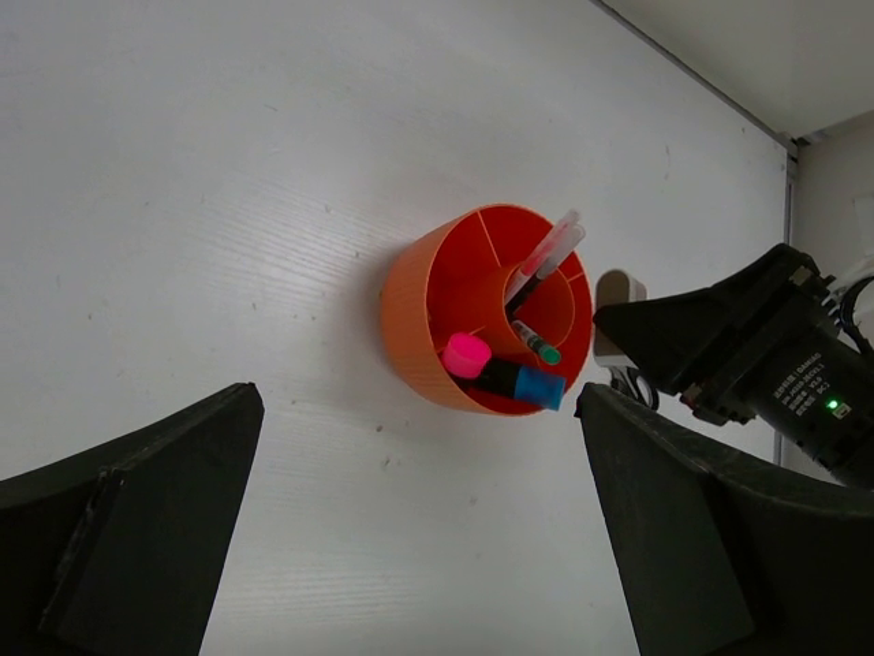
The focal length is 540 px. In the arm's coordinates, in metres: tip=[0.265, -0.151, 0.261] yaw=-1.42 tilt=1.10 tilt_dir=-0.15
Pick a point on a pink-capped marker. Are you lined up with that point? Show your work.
Pink-capped marker: pixel (466, 356)
Spot straight below the gripper: (244, 401)
Gap right in the picture ≈ 0.096 m
Gap up in the picture ≈ 0.025 m
Picture right, in the arm's axes = (cos(yaw), sin(yaw)) = (cos(-1.42), sin(-1.42)) = (0.150, -0.989)
Picture up, in the arm's axes = (-sin(yaw), cos(yaw)) = (0.989, 0.150)
Move = gap right * picture right + gap up * picture up = 0.096 * (0.150, -0.989) + 0.025 * (0.989, 0.150) = (0.039, -0.091) m
New position = tip + move = (0.265, -0.151) + (0.039, -0.091) = (0.304, -0.242) m
Distance to move = sqrt(0.039^2 + (-0.091)^2) = 0.099 m
Lined up (within 0.02 m)? 0.099 >= 0.02, so no
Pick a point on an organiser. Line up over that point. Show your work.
Organiser: pixel (444, 287)
Spot straight below the gripper: (244, 401)
Gap right in the picture ≈ 0.127 m
Gap up in the picture ≈ 0.083 m
Picture right, in the arm's axes = (cos(yaw), sin(yaw)) = (cos(-1.42), sin(-1.42)) = (0.150, -0.989)
Picture up, in the arm's axes = (-sin(yaw), cos(yaw)) = (0.989, 0.150)
Move = gap right * picture right + gap up * picture up = 0.127 * (0.150, -0.989) + 0.083 * (0.989, 0.150) = (0.101, -0.113) m
New position = tip + move = (0.265, -0.151) + (0.101, -0.113) = (0.366, -0.264) m
Distance to move = sqrt(0.101^2 + (-0.113)^2) = 0.152 m
Lined up before moving (within 0.02 m)? 0.152 >= 0.02, so no
